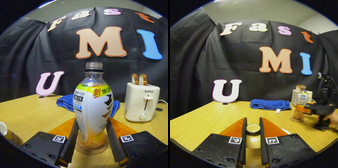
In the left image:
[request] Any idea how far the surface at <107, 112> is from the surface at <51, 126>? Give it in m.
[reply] That's roughly 0.263 metres.
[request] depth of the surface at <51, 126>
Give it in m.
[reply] The camera is 0.237 metres from the surface at <51, 126>.
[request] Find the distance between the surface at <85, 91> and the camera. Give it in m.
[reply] The surface at <85, 91> sits about 0.104 metres away.
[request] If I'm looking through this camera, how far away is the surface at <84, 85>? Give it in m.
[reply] That's 0.110 metres.
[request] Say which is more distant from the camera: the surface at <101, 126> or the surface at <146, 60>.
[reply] That's the surface at <146, 60>.
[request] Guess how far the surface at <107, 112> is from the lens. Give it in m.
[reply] The depth is 0.106 metres.
